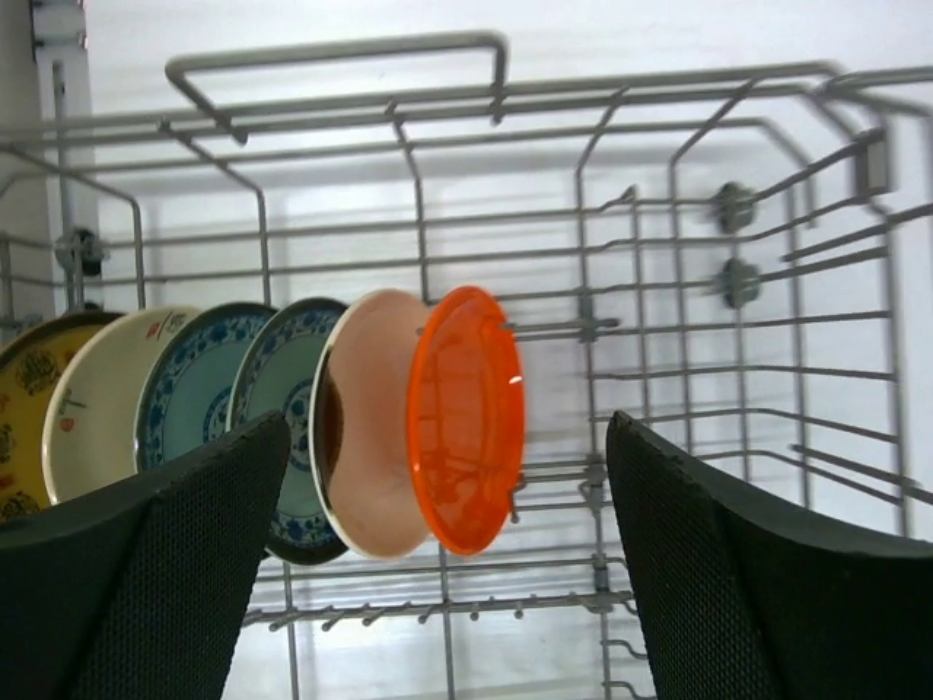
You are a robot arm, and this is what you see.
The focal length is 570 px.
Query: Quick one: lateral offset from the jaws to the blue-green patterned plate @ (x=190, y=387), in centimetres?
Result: Left: 14.3 cm.
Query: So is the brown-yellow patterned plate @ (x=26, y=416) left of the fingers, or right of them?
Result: Left.
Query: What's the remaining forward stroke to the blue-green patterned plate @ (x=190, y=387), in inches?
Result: 3.9 in.
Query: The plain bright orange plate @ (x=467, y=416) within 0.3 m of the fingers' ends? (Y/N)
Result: Y.
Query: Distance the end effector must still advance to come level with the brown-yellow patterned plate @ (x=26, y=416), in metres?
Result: 0.083 m.
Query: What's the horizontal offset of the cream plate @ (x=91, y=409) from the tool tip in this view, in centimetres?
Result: Left: 19.0 cm.
